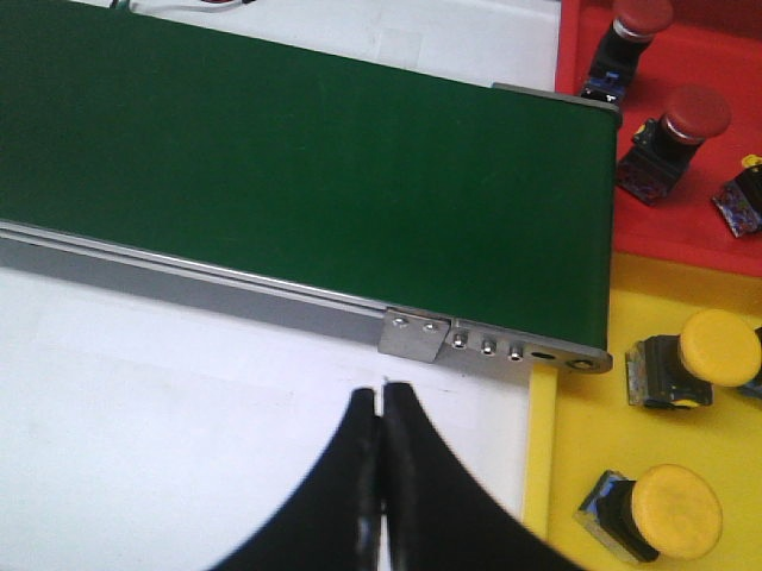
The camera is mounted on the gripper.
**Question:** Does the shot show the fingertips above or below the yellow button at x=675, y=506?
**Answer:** In the shot, the fingertips are above the yellow button at x=675, y=506.

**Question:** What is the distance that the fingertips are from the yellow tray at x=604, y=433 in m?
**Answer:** Distance is 0.261 m.

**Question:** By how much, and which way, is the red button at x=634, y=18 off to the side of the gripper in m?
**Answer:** 0.156 m to the right, approximately.

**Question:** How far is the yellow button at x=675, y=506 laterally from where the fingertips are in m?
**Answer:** That's 0.122 m to the right.

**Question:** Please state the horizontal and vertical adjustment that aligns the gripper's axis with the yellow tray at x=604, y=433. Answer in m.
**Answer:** The gripper should go 0.125 m to the right and 0.134 m down.

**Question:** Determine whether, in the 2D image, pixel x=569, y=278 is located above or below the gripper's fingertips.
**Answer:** Pixel x=569, y=278 appears above the gripper's fingertips in the 2D image.

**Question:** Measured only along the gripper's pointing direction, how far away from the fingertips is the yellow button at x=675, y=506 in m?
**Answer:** Looks like 0.103 m.

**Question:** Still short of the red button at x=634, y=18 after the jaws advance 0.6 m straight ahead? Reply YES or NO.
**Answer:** NO

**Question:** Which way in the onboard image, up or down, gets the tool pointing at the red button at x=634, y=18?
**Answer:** Shift up.

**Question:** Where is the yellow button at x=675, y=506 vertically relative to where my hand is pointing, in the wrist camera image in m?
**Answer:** Roughly 0.110 m down.

